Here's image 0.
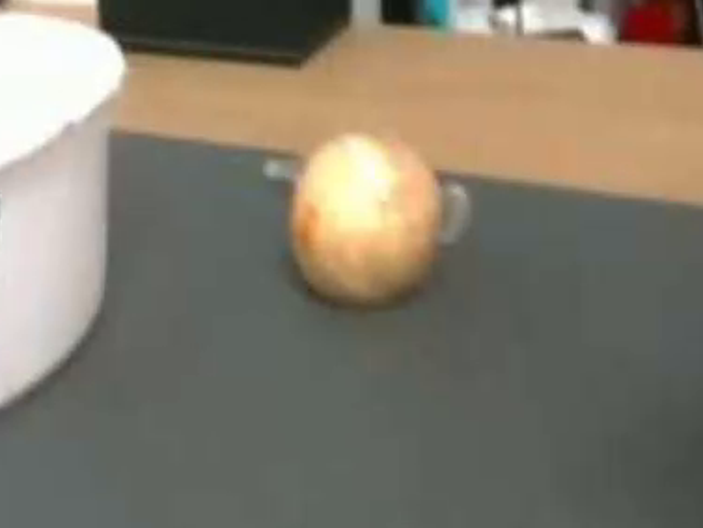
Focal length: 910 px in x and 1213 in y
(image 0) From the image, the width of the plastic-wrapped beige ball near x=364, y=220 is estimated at 7.7 cm.
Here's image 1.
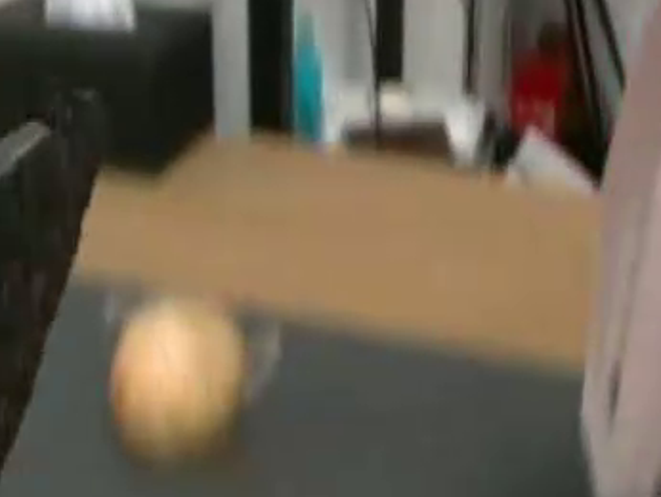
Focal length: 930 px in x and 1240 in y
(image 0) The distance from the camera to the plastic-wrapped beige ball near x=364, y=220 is 42.9 cm.
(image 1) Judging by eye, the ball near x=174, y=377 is 50.6 cm from the camera.
